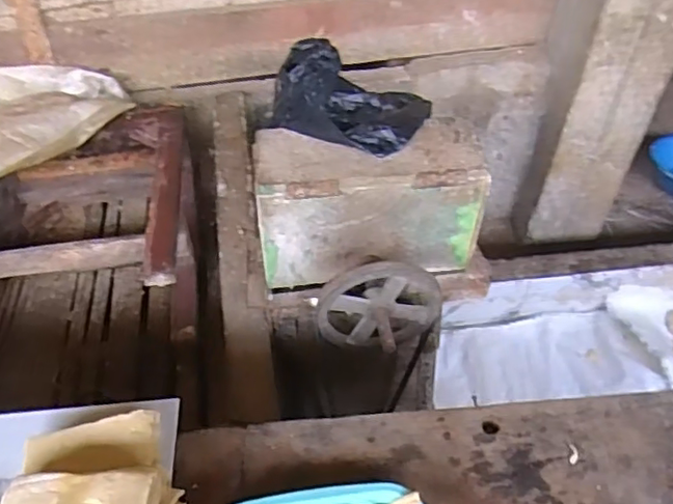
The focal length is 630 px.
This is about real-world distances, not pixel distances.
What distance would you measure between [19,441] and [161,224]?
1.709 feet

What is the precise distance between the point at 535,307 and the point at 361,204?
3.254 feet

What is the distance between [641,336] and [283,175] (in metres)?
1.25

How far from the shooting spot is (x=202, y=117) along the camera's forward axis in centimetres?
161.0

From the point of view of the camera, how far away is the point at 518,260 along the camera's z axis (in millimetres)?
1749

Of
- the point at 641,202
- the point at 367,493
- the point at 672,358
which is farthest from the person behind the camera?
the point at 641,202

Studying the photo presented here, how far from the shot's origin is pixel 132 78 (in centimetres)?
158.6

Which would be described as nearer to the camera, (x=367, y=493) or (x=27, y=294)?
(x=367, y=493)

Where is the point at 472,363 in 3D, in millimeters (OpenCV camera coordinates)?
(367, 302, 1718)

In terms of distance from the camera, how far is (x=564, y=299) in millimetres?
1764

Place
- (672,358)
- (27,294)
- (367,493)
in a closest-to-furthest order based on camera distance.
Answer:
(367,493) < (27,294) < (672,358)

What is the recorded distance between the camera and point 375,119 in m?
1.00

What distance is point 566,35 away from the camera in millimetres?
1679

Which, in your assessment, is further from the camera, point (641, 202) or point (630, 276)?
point (641, 202)

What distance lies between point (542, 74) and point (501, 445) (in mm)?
1330

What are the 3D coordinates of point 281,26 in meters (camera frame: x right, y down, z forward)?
(-0.136, -0.562, 1.578)

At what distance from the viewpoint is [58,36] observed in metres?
1.48

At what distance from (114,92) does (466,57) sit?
3.091ft

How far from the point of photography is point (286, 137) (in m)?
0.98

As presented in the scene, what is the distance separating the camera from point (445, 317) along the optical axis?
68.21 inches

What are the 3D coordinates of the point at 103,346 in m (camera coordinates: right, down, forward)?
(-0.466, 0.190, 1.268)

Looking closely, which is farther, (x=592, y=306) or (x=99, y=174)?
(x=592, y=306)

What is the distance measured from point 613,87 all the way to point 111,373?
1.37 meters
